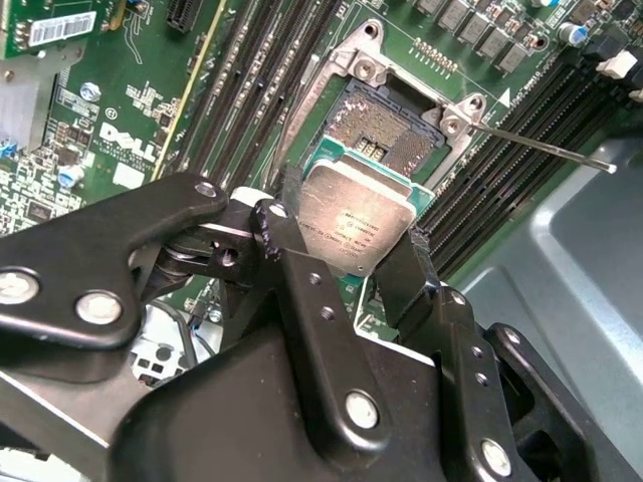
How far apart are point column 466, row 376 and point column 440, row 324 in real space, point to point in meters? I get 0.023 meters.
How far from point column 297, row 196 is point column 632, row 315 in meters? My estimate is 0.130 meters.
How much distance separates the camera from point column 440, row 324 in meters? Point column 440, row 324 sits about 0.108 meters away.
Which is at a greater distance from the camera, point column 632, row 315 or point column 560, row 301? My answer is point column 560, row 301.
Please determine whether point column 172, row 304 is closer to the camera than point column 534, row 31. no
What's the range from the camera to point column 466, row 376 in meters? 0.087 meters from the camera.
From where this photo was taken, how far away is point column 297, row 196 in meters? Point column 297, row 196 sits about 0.137 meters away.
